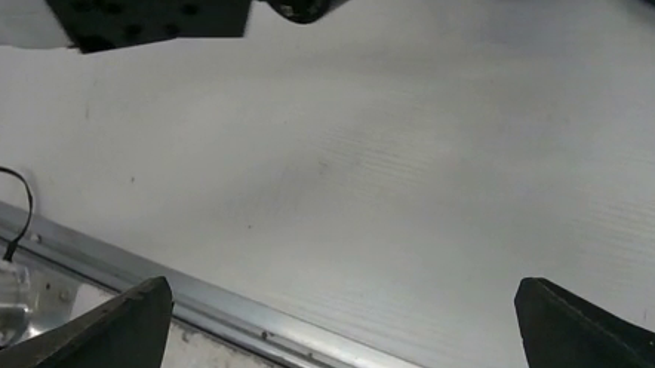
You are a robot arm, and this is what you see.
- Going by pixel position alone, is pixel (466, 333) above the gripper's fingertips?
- no
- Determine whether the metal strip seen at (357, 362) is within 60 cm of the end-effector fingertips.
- yes
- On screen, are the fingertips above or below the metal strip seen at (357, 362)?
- above
